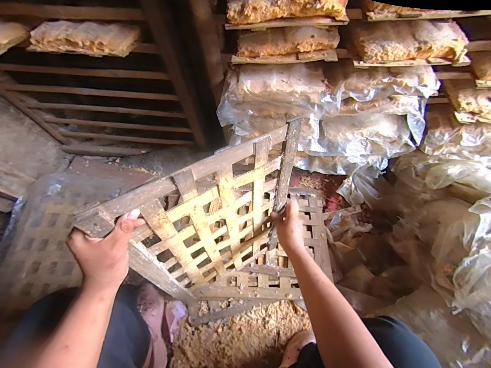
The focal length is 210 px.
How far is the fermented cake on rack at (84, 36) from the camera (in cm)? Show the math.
Endpoints: (30, 35), (139, 40)
True size ≈ 25.8 cm
Size in pixels = √((139 − 30)² + (40 − 35)²) = 109 px
Depth = focal length × true size / size in pixels = 210 × 25.8 / 109 = 49.7 cm
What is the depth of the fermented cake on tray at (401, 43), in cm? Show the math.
Endpoints: (348, 43), (469, 42)
True size ≈ 25.0 cm
Size in pixels = √((469 − 348)² + (43 − 42)²) = 121 px
Depth = focal length × true size / size in pixels = 210 × 25.0 / 121 = 43.4 cm
